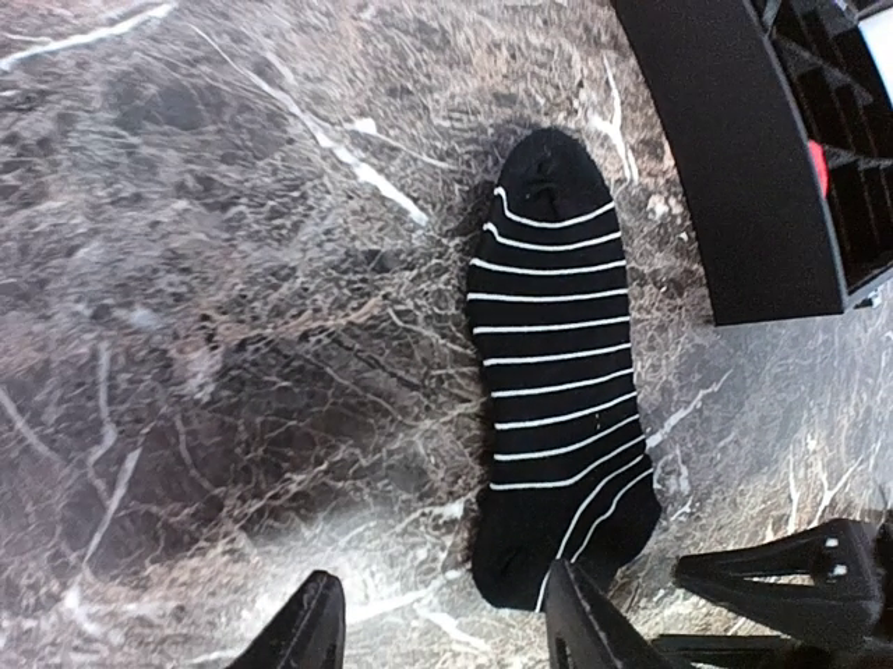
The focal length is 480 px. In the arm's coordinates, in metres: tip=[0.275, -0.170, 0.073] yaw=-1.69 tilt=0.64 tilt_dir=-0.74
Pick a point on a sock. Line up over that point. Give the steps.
Sock: at (568, 495)
Going straight down, the gripper lands at: (364, 511)
Gap right in the picture: about 0.079 m
Gap up in the picture: about -0.003 m
Picture right, in the arm's axes = (cos(yaw), sin(yaw)) = (cos(-1.69), sin(-1.69)) = (-0.119, -0.993)
Picture up, in the arm's axes = (-sin(yaw), cos(yaw)) = (0.993, -0.119)
Move = gap right * picture right + gap up * picture up = 0.079 * (-0.119, -0.993) + (-0.003) * (0.993, -0.119) = (-0.012, -0.078) m
Target = tip + move = (0.275, -0.170) + (-0.012, -0.078) = (0.263, -0.248) m
Distance to move = sqrt((-0.012)^2 + (-0.078)^2) = 0.079 m
Lined up already (within 0.02 m)? 0.079 >= 0.02, so no
